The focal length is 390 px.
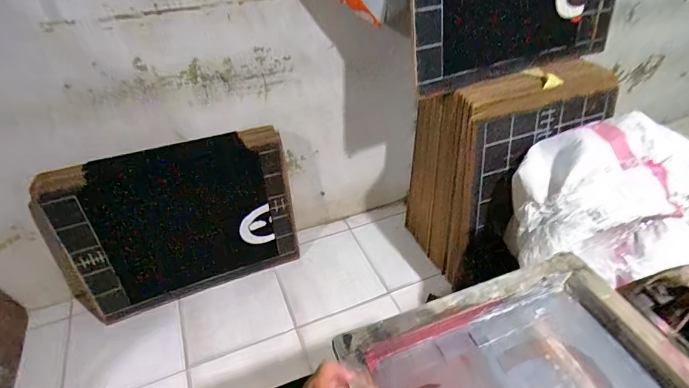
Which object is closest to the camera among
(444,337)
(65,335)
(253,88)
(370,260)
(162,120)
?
(444,337)

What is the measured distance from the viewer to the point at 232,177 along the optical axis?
1.358 m

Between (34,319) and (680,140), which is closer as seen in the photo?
(680,140)

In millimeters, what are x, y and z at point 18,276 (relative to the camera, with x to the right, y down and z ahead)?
(-1074, 271, 1272)

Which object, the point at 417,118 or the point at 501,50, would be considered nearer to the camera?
the point at 501,50

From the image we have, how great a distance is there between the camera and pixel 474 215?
1305 millimetres

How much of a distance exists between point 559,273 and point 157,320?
137.2 centimetres

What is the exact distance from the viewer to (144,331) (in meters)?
1.437

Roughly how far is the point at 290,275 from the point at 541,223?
1.140 m

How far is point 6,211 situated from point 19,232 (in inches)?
3.17

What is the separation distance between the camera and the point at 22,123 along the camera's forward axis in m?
1.048

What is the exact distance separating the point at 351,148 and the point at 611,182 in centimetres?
91.7

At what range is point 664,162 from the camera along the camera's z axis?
3.328ft

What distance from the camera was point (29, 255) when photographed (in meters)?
1.258

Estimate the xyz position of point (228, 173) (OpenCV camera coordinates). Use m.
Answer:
(-0.403, -0.073, 1.343)

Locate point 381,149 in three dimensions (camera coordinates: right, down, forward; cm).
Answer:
(15.5, -18.6, 162.7)

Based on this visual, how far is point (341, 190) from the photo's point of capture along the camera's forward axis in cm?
168.2

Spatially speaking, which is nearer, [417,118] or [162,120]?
[162,120]

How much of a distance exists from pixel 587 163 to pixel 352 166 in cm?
85.6

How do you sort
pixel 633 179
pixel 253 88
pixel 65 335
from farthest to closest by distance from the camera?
pixel 65 335 > pixel 253 88 > pixel 633 179

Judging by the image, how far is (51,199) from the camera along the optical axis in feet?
3.874

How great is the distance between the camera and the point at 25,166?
1.101 m

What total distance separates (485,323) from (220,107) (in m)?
1.015
